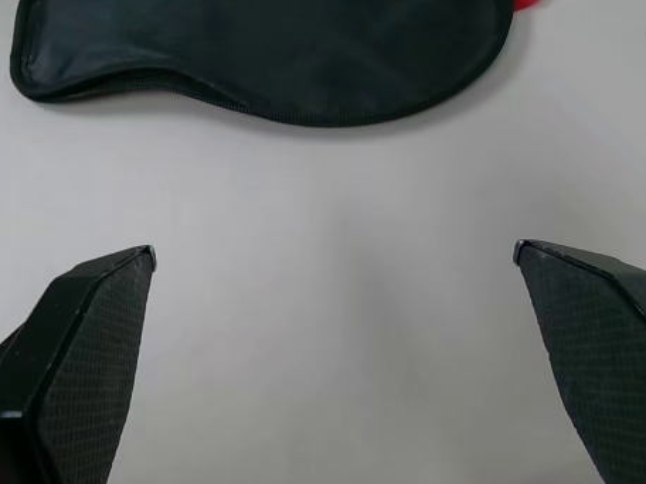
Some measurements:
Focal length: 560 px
Estimate the camera's range to the surface at (425, 99). Tell me briefly.
I'd estimate 9.9 inches.
Is distance camera to the surface at (129, 30) smaller than 4 inches?
No.
distance camera the surface at (50, 346)
Tell me briefly.
Approximately 2.5 inches.
depth from camera for the surface at (616, 450)
Tell me briefly.
Somewhere near 3.1 inches.
Estimate the distance from the camera to the surface at (95, 464). Tell me briefly.
It's about 2.9 inches away.
How far is the surface at (50, 346) away from the surface at (616, 450)? Tell me briefly.
Estimated: 2.9 inches.
depth check: the surface at (150, 106) vs the surface at (102, 413), which is farther
Tell me briefly.
The surface at (150, 106), it's more distant.
